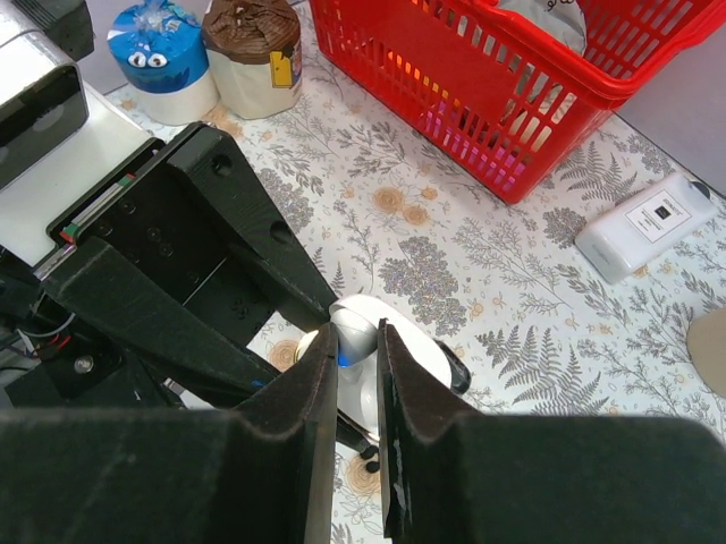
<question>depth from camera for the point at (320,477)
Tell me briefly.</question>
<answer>The estimated depth of the point at (320,477) from the camera is 78 mm.</answer>
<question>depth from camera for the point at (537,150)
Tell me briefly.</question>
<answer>The estimated depth of the point at (537,150) from the camera is 475 mm.</answer>
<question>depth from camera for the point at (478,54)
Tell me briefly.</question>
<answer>The estimated depth of the point at (478,54) from the camera is 435 mm.</answer>
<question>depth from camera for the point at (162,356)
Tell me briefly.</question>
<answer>The estimated depth of the point at (162,356) from the camera is 147 mm.</answer>
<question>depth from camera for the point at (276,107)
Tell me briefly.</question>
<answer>The estimated depth of the point at (276,107) from the camera is 610 mm.</answer>
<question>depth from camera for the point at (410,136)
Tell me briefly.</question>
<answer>The estimated depth of the point at (410,136) from the camera is 622 mm.</answer>
